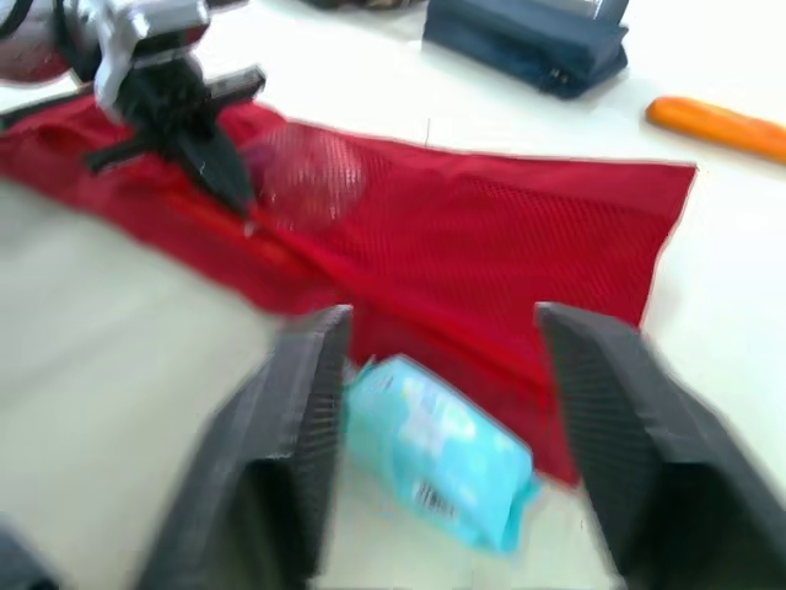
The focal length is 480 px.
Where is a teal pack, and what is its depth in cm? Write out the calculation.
Pixel: (451, 464)
Opposite edges: (404, 502), (479, 409)
Span in pixels = √((479 − 404)² + (502 − 409)²) = 119 px
Actual span ≈ 5.2 cm
Depth = focal length × actual span / span in pixels = 480 × 5.2 / 119 = 21.0 cm
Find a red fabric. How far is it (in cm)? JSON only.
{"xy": [448, 246], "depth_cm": 28.4}
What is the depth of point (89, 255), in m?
0.282
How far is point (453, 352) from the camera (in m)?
0.241
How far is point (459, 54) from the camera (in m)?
0.579
